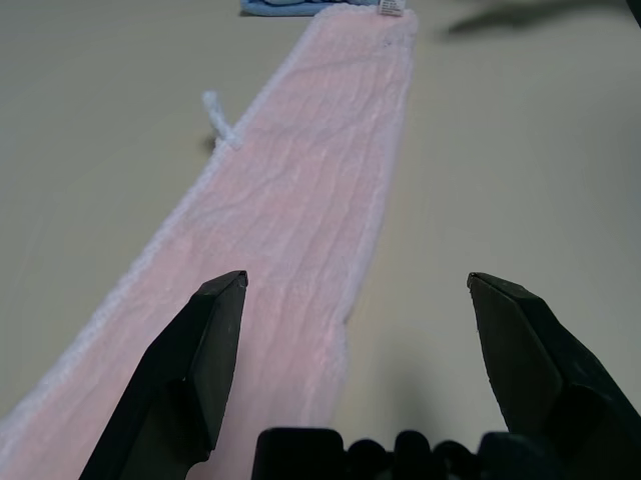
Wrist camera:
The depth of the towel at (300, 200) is 9.6 in.
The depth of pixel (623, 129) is 11.4 in.
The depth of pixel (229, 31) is 18.0 in.
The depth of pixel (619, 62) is 14.0 in.
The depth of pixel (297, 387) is 6.7 in.
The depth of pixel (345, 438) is 6.4 in.
